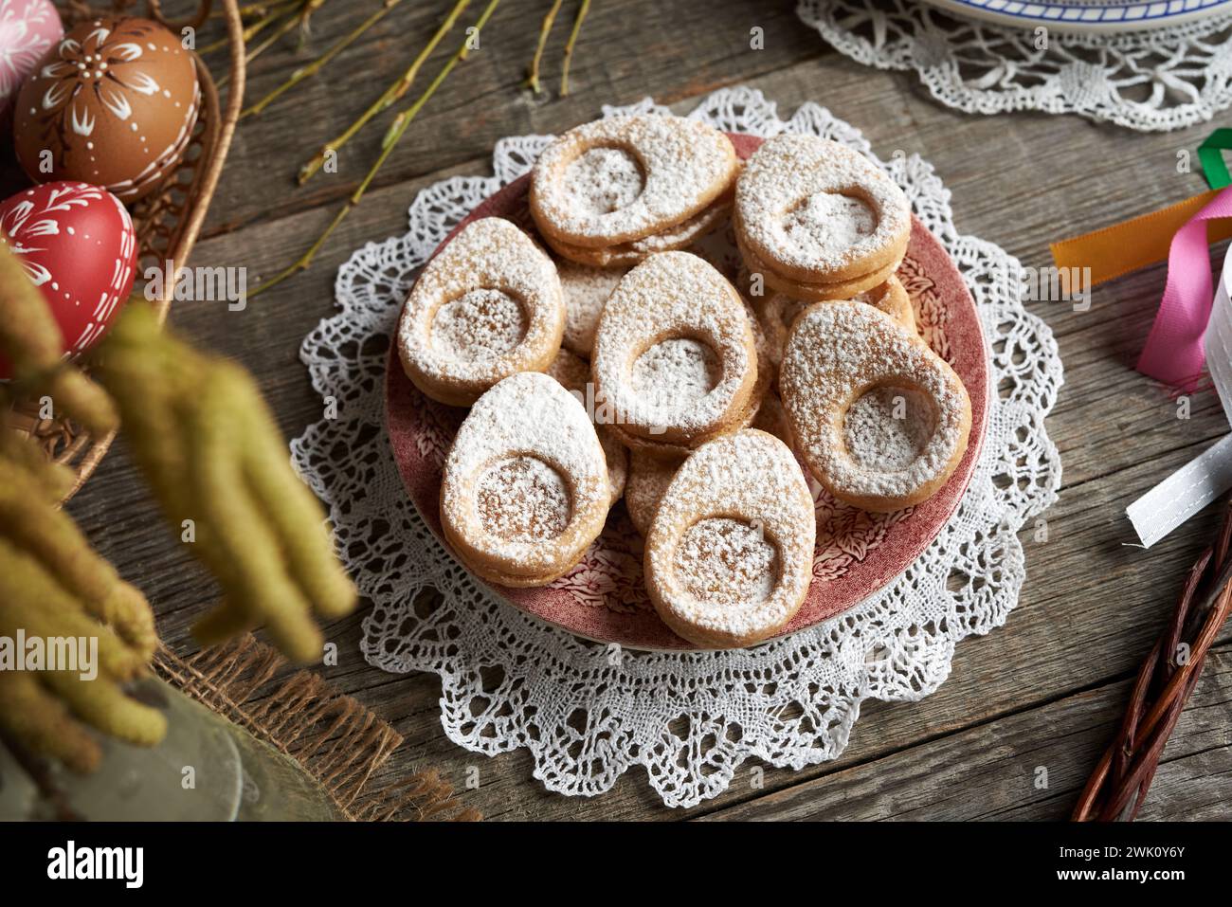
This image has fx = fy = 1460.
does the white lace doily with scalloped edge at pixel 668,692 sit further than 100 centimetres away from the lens Nope.
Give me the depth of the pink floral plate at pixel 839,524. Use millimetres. 505 millimetres.
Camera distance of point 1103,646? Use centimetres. 52.4 centimetres.
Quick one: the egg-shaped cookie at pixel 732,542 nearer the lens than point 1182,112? Yep.
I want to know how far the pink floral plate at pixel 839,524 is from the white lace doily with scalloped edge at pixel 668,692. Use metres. 0.085 metres.
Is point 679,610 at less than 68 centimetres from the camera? Yep.
